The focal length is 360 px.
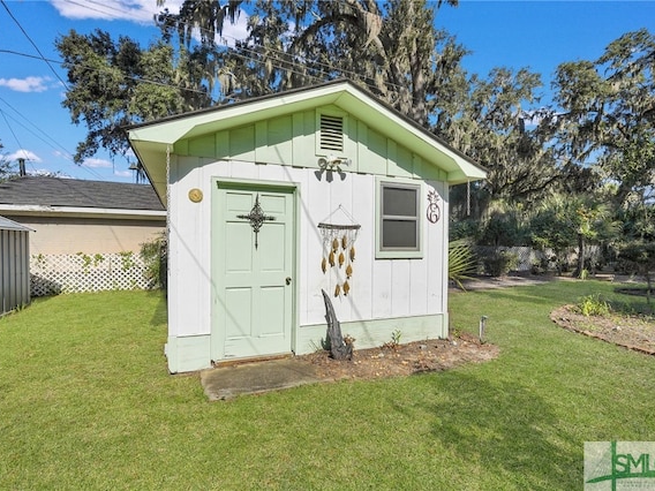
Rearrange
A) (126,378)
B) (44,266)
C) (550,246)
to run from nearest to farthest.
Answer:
(126,378) < (44,266) < (550,246)

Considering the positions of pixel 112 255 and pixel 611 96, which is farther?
pixel 611 96

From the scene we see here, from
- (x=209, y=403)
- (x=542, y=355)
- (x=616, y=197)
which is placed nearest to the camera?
(x=209, y=403)

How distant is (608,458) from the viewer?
251 cm

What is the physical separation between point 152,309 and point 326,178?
5.26 meters

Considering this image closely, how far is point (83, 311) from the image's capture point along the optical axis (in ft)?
24.2

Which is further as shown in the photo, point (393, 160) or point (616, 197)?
point (616, 197)

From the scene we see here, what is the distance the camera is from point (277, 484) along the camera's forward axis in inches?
88.7

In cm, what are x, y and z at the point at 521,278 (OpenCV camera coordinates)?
(773, 130, 1412)

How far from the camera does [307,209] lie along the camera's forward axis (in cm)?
457

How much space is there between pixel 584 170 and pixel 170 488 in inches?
843

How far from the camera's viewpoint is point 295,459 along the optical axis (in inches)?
98.4

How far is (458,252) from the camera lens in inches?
278

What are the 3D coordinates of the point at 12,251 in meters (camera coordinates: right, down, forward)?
(-6.46, 0.13, 7.47)

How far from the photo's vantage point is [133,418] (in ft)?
10.0

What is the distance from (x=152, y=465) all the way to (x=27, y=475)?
0.77 meters

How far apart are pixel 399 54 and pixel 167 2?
858 centimetres

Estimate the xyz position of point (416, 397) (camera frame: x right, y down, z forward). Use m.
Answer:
(0.87, 1.46, 3.45)

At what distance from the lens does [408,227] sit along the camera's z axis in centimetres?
515

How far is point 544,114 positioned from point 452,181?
15.5 m

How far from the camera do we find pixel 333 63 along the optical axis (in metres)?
14.7

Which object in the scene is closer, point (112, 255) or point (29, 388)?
point (29, 388)

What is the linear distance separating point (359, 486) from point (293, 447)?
1.98ft
